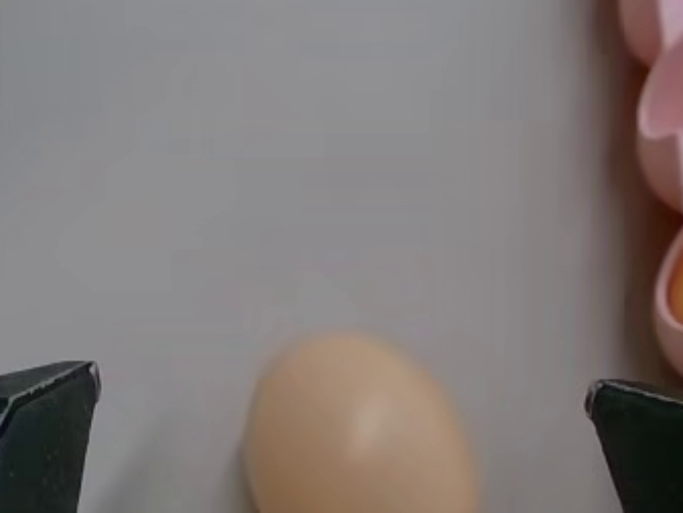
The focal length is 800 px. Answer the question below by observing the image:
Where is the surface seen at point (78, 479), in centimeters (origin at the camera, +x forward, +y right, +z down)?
(9.3, -3.2, 2.7)

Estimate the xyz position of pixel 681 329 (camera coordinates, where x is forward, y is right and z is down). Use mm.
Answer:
(162, 68, 15)

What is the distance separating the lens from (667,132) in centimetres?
18.2

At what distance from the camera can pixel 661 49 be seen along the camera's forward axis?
7.86 inches

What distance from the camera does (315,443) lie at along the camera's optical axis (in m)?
0.124

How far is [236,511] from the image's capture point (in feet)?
0.468

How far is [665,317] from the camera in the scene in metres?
0.166

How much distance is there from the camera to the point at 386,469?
0.407 ft

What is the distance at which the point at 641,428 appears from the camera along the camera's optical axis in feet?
0.299

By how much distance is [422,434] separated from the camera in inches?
5.15

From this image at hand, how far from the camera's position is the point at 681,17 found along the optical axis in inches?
8.11
